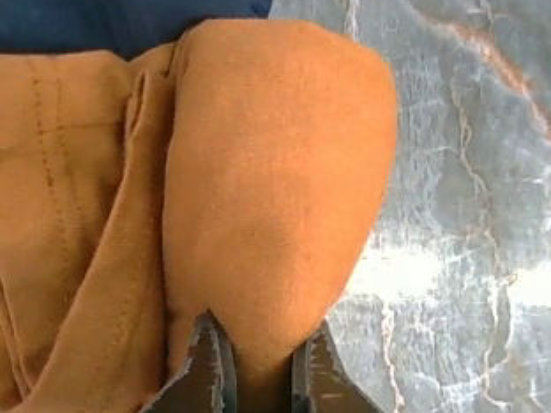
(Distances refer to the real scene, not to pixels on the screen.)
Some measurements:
The distance from the spot at pixel (299, 29) to the spot at pixel (4, 25) is 7.0 centimeters.
The estimated depth of the spot at pixel (334, 392) from the camera is 9.9 centimeters.
The spot at pixel (143, 195) and the spot at pixel (50, 256) sit about 2.3 centimeters from each other.
From the viewpoint of this photo, the spot at pixel (4, 25) is 16.1 centimeters away.
The spot at pixel (483, 399) lies at roughly 19.1 centimeters from the camera.
The spot at pixel (53, 145) appears at a camera distance of 14.5 centimeters.
